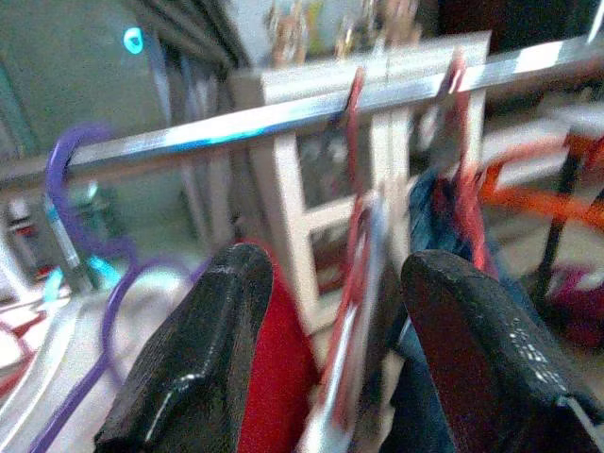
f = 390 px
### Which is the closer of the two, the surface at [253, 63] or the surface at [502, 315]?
the surface at [502, 315]

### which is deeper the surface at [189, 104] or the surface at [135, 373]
the surface at [189, 104]

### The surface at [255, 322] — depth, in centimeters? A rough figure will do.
8 cm

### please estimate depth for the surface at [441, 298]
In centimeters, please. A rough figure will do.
8 cm

